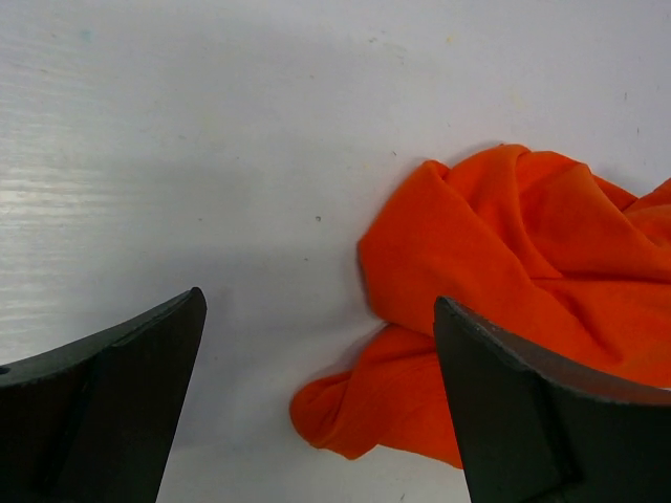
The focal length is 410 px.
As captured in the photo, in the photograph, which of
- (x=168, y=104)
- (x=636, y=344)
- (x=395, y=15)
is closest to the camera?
(x=168, y=104)

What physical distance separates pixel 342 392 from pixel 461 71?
21.5 centimetres

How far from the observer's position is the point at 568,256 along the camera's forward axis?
223 millimetres

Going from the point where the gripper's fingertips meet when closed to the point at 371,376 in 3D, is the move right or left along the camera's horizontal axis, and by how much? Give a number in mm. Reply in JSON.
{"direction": "right", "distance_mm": 24}

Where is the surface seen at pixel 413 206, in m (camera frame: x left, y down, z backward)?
(-0.042, -0.025, -0.216)

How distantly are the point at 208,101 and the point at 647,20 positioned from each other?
1.398ft

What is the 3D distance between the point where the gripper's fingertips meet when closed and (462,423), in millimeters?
62

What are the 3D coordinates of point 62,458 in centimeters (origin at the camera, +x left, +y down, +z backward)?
(4.9, 3.7, -7.3)

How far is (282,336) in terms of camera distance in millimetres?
211

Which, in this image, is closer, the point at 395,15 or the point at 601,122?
the point at 395,15

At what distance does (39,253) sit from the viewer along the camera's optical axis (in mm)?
161

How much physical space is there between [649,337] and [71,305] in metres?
0.274

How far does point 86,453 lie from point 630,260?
0.243 metres

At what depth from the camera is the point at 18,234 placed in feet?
0.518

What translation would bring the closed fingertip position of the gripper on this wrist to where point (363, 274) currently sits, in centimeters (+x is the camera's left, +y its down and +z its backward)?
(-2.3, -0.6, -8.5)

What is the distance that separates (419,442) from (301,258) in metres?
0.110

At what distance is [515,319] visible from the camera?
0.209m

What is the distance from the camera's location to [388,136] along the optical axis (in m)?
0.241

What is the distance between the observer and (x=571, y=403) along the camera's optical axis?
0.063 metres

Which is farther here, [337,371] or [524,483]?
[337,371]

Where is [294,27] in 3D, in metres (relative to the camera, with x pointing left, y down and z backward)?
(0.021, -0.118, -0.212)

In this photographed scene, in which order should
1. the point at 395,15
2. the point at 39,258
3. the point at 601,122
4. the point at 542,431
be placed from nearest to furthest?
the point at 542,431, the point at 39,258, the point at 395,15, the point at 601,122

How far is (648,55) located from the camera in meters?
0.384

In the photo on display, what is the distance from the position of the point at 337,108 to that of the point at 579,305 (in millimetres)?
166

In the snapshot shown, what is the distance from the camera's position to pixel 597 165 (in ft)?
1.132

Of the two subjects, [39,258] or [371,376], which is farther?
[371,376]

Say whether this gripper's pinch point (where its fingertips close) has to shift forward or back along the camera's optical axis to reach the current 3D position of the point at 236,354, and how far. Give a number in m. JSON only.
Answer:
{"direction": "forward", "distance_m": 0.050}
